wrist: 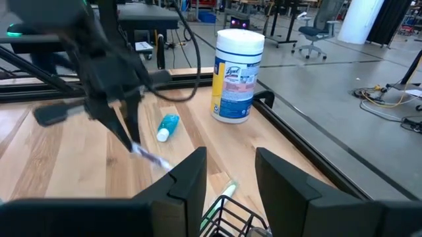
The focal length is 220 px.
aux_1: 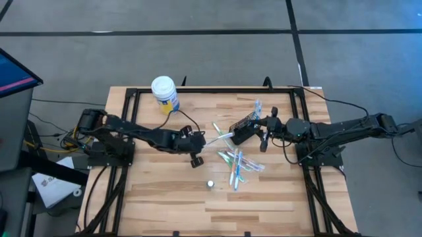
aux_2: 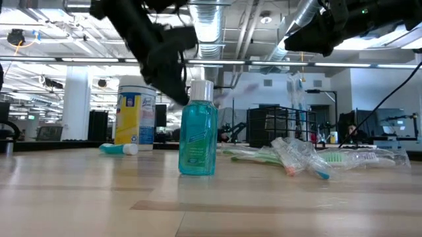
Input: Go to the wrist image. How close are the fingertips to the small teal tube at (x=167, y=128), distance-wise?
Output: approximately 39.4 centimetres
